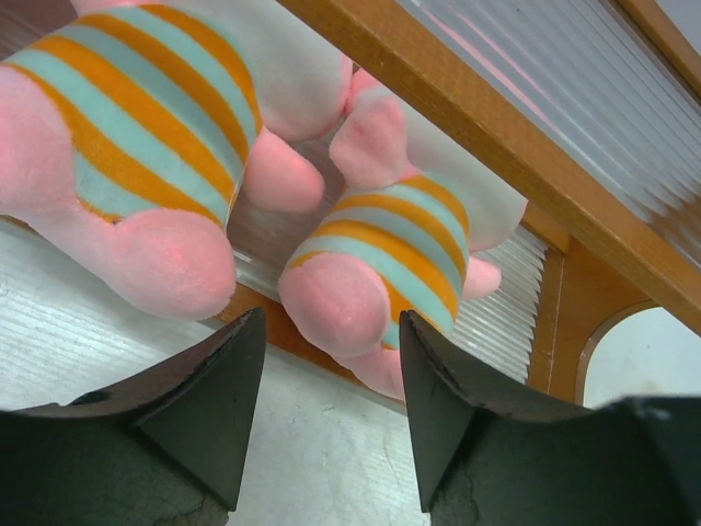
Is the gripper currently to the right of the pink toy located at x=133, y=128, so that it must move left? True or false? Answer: True.
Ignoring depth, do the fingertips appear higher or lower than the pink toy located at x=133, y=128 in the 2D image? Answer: Lower.
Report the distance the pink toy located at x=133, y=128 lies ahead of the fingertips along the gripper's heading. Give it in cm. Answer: 3.0
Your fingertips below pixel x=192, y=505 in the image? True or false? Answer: False.
